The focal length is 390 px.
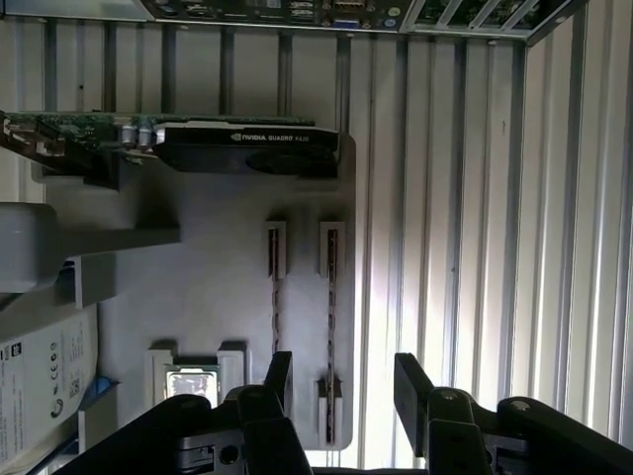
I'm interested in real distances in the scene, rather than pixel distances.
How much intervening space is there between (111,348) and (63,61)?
19.5 cm

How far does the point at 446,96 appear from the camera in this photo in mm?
262

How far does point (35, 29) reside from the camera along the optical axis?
0.843 feet

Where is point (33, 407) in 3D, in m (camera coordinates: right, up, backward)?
(-0.148, -0.086, -0.201)

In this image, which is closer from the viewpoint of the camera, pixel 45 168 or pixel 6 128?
pixel 6 128

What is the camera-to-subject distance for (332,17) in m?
0.23

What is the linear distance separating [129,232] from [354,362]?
16.7 cm

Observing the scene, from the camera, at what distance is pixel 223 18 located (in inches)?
9.56

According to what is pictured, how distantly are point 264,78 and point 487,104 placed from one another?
0.495 feet

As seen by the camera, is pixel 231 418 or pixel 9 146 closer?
pixel 231 418

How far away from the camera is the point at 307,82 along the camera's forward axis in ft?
0.85

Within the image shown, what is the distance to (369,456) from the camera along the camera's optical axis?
27.6 centimetres

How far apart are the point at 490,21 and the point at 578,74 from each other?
8.1 cm

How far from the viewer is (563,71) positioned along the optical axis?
0.26m

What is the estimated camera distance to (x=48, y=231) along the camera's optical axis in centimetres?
12.9

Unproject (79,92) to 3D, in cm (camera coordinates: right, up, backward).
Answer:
(-15.9, 10.0, -25.9)

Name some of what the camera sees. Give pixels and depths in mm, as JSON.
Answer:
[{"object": "slats", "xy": [475, 198], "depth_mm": 266}]

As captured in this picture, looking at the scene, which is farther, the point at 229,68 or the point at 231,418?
the point at 229,68
